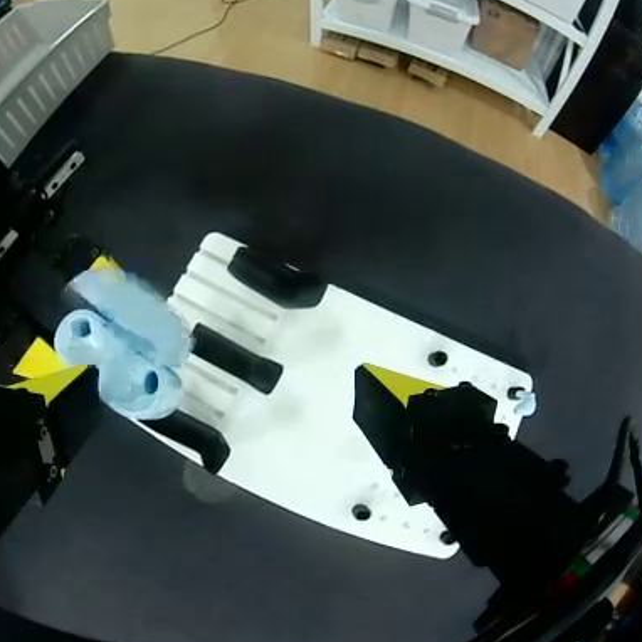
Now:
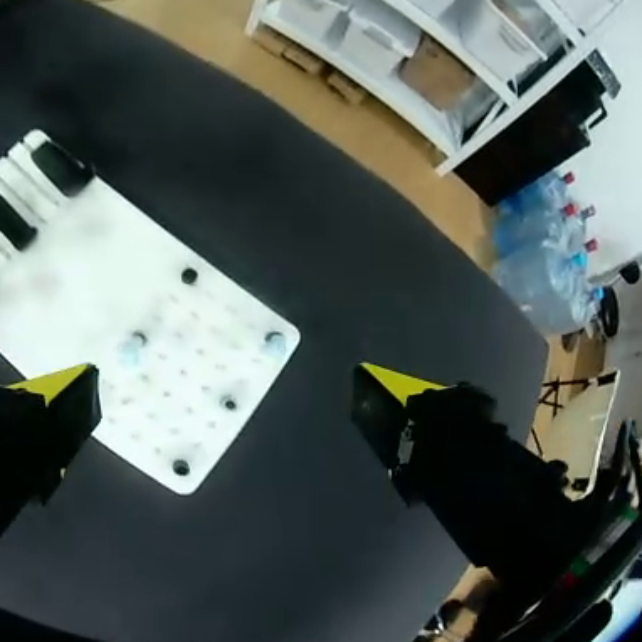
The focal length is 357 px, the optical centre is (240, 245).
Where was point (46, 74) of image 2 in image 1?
[187, 160]
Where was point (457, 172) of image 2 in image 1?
[554, 128]
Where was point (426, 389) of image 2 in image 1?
on the gripper
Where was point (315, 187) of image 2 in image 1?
[509, 221]
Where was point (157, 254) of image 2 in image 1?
[401, 345]
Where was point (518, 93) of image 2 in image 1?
[585, 30]
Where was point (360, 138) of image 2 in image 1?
[458, 121]
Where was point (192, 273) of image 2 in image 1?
[441, 355]
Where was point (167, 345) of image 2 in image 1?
hidden
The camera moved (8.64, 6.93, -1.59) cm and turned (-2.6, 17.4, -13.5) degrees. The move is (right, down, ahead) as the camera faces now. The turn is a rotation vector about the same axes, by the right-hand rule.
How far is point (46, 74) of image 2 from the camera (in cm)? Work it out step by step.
Match in image 1: (187, 160)
Lens distortion: too large to triangulate
Depth by eye ≈ 30.6 cm
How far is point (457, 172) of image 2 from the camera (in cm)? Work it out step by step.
Match in image 1: (554, 128)
Lens distortion: too large to triangulate
Depth by eye ≈ 150.9 cm
